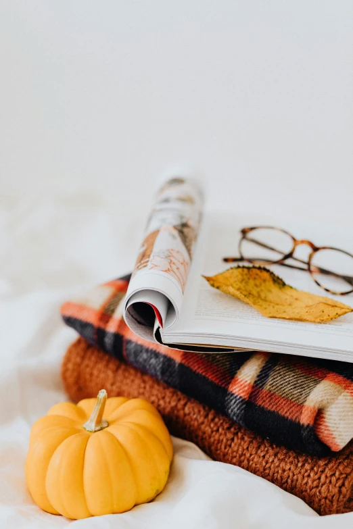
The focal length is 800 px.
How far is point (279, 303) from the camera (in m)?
0.634
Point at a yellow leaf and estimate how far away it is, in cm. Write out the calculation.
Location: (276, 296)
Endpoints: (204, 275), (351, 311)
Apparent span = √((351 − 204)² + (311 − 275)²) = 151 px
Physical span ≈ 12.1 cm
Distance from the camera = focal length × physical span ÷ apparent span = 800 × 12.1 ÷ 151 = 64.1 cm
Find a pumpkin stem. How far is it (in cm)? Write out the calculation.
Location: (97, 414)
Endpoints: (92, 431), (104, 389)
Apparent span = √((104 − 92)² + (431 − 389)²) = 44 px
Physical span ≈ 3.3 cm
Distance from the camera = focal length × physical span ÷ apparent span = 800 × 3.3 ÷ 44 = 60.0 cm
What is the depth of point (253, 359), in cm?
61.6
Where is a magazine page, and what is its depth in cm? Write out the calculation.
Location: (164, 257)
Endpoints: (143, 337), (186, 179)
Apparent span = √((186 − 143)² + (337 − 179)²) = 164 px
Physical span ≈ 13.2 cm
Distance from the camera = focal length × physical span ÷ apparent span = 800 × 13.2 ÷ 164 = 64.4 cm
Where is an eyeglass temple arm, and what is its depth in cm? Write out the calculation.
Location: (288, 265)
Endpoints: (224, 257), (351, 278)
Apparent span = √((351 − 224)² + (278 − 257)²) = 129 px
Physical span ≈ 11.2 cm
Distance from the camera = focal length × physical span ÷ apparent span = 800 × 11.2 ÷ 129 = 69.5 cm
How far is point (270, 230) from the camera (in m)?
0.796
